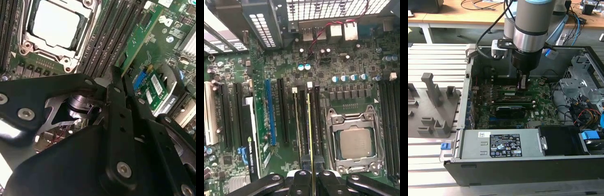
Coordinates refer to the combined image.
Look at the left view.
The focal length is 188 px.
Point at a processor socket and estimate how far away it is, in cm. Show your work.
Position in the image: (55, 22)
Opposite edges: (21, 16), (92, 31)
Span in pixels = √((92 − 21)² + (31 − 16)²) = 73 px
Physical span ≈ 7.6 cm
Depth = focal length × physical span / span in pixels = 188 × 7.6 / 73 = 19.6 cm
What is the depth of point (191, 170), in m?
0.099
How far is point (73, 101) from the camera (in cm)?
11.4
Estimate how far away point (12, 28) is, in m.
0.206
